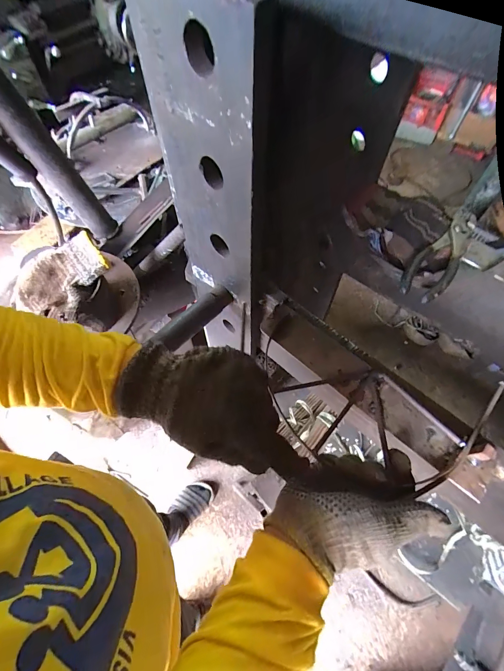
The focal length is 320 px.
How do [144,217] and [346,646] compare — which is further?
[346,646]

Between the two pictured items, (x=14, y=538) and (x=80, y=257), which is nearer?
(x=14, y=538)

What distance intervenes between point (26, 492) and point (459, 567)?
36.72 inches

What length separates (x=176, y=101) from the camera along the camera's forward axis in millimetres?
277

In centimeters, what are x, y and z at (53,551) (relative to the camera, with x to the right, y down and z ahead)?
(-13.7, 14.9, 22.1)

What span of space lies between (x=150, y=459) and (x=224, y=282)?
103.0cm

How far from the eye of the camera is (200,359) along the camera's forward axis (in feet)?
0.993

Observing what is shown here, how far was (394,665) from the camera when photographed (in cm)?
93.3

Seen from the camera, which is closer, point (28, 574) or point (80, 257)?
point (28, 574)

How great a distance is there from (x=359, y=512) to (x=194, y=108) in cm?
35.6

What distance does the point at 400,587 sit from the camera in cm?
102.2

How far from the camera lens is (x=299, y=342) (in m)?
0.372

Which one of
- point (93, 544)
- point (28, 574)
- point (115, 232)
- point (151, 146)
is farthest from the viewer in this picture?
point (151, 146)

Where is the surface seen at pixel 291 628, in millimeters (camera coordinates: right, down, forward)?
(28, 205, 224)

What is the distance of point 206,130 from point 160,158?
24.98 inches

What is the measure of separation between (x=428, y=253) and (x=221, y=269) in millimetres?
283

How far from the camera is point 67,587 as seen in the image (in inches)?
7.93

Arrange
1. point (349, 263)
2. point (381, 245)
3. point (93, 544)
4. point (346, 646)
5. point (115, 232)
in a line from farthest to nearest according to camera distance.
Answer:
point (346, 646)
point (349, 263)
point (115, 232)
point (381, 245)
point (93, 544)

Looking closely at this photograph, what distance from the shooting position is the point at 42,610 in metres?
0.182

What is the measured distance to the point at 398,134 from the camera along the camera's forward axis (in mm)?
2013

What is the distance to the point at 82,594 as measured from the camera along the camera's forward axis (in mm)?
205

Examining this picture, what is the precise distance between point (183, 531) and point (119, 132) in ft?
3.985

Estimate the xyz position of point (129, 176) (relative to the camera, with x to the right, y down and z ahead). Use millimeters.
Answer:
(-305, -395, 798)
